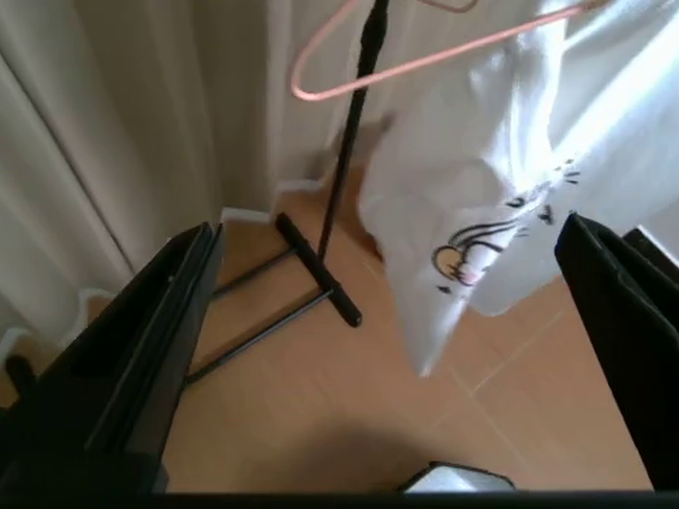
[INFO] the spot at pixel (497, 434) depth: 124.1 centimeters.
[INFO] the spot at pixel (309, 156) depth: 134.9 centimeters.
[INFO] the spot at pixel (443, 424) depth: 123.4 centimeters.
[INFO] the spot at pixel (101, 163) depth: 86.1 centimeters.
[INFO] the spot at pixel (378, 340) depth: 133.1 centimeters.
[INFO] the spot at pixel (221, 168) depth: 119.7 centimeters.
